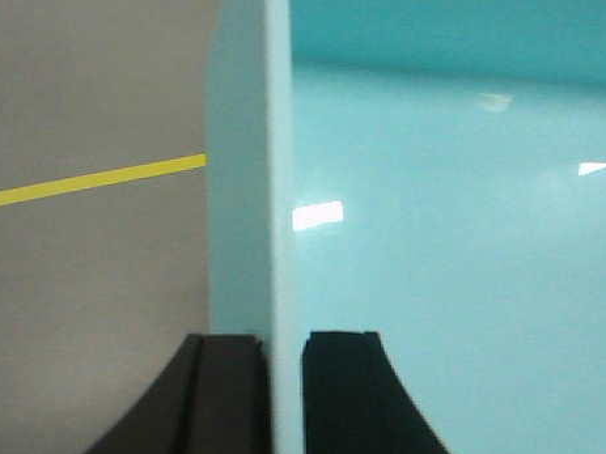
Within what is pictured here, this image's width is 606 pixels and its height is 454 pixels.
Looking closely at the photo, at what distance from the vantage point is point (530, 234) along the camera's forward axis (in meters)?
0.241

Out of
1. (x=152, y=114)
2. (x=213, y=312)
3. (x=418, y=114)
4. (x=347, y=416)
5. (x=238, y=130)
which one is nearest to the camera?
(x=347, y=416)

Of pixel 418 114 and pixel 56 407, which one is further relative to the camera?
pixel 56 407

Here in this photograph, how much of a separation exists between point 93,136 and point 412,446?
177.4 cm

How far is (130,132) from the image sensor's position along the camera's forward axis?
1776 millimetres

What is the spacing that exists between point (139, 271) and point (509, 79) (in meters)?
1.369

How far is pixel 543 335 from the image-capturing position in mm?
236

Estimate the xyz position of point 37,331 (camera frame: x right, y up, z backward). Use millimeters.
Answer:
(-575, -227, -1393)

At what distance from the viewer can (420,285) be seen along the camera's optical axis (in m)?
0.230

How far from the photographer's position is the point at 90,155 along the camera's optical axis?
5.583 feet

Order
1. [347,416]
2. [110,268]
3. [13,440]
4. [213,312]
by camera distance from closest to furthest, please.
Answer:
[347,416] → [213,312] → [13,440] → [110,268]

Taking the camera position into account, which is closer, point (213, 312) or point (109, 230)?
point (213, 312)

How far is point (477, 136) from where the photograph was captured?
0.807 feet

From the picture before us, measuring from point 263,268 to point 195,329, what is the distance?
130.5cm

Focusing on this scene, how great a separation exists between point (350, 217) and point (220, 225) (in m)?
0.054

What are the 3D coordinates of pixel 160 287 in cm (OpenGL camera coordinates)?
(-33.2, -14.0, -149.9)

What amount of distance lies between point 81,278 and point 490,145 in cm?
137.3

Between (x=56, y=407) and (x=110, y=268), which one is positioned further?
(x=110, y=268)

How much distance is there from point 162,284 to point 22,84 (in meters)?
0.770

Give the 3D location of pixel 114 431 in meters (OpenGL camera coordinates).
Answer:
(-0.025, -0.026, -0.085)

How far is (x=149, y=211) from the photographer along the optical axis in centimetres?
163.8

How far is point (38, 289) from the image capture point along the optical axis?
1.444 metres

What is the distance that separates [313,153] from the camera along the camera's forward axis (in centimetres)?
23.6
